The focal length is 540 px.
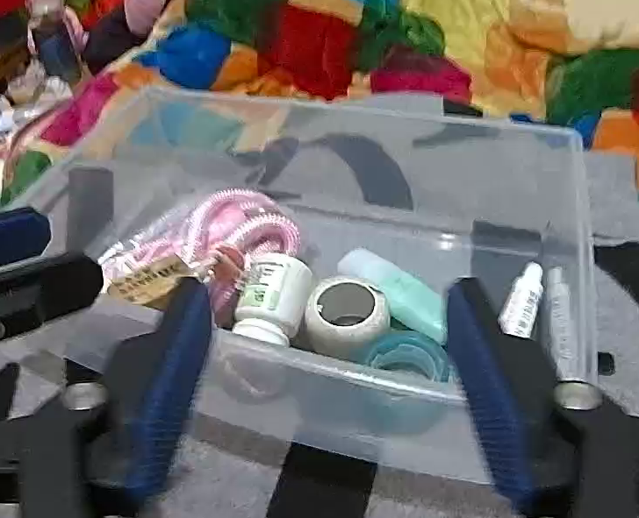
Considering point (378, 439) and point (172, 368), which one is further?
point (378, 439)

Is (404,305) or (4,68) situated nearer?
(404,305)

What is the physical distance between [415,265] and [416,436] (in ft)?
0.409

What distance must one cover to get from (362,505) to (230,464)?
0.058m

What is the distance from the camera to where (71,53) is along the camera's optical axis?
1032mm

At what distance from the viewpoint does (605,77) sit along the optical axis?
0.584 m

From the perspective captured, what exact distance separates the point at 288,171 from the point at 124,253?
10.7 centimetres

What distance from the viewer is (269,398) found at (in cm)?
19.6

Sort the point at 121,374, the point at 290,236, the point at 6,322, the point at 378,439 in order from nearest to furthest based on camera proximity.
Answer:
the point at 121,374 < the point at 6,322 < the point at 378,439 < the point at 290,236

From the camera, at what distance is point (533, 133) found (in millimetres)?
248

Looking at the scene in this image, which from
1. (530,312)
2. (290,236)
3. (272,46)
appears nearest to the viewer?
(530,312)

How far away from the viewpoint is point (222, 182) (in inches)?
13.44

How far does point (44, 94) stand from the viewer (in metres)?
0.976

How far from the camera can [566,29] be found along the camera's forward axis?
65.5 centimetres

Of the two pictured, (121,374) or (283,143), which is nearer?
(121,374)

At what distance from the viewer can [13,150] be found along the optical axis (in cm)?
62.9

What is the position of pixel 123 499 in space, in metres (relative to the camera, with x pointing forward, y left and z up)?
(0.069, 0.028, -0.036)

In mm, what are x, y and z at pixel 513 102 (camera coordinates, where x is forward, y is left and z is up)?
(667, -259, 201)

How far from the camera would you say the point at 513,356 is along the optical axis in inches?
3.54

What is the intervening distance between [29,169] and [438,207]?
495 mm

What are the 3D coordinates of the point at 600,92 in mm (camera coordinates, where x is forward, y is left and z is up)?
(576, -346, 191)

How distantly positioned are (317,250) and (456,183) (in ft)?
0.282

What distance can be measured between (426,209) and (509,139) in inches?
2.64
